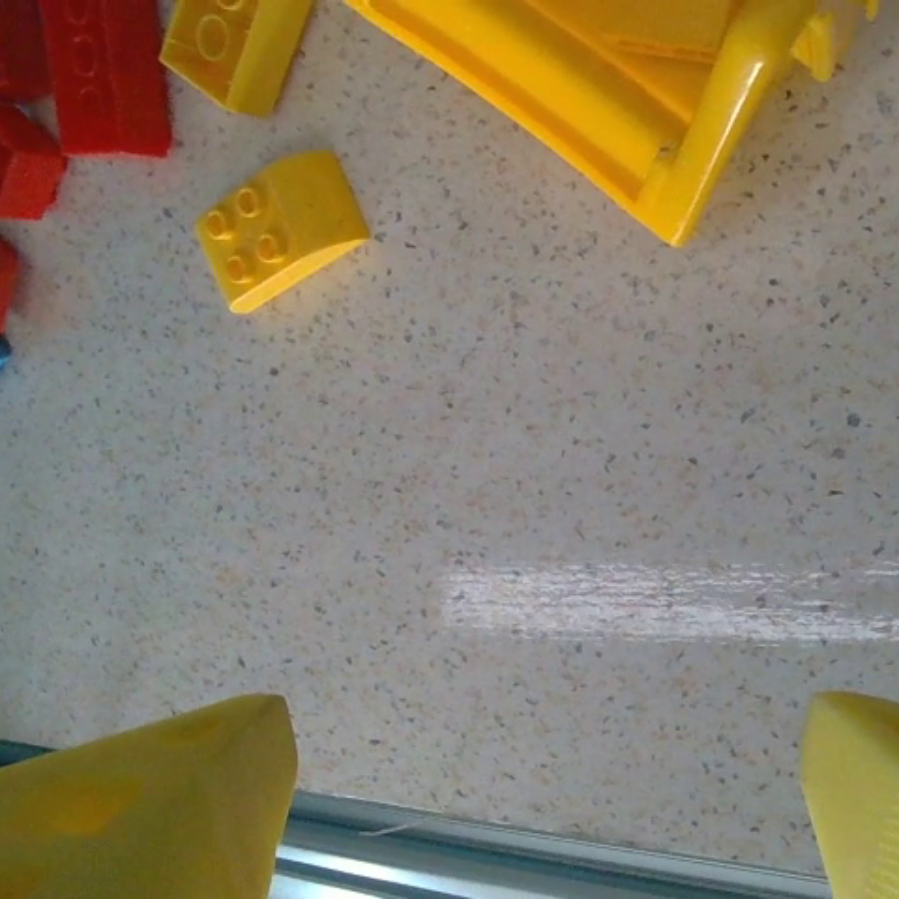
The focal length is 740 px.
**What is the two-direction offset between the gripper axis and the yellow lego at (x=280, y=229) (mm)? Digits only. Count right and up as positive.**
[-85, 33]

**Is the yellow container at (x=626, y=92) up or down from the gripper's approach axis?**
up

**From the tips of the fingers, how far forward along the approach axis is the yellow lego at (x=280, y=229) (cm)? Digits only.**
17.8

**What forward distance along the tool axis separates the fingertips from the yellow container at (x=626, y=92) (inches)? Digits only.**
4.8

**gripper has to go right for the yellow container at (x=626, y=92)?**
yes

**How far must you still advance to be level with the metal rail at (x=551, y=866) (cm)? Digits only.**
12.2

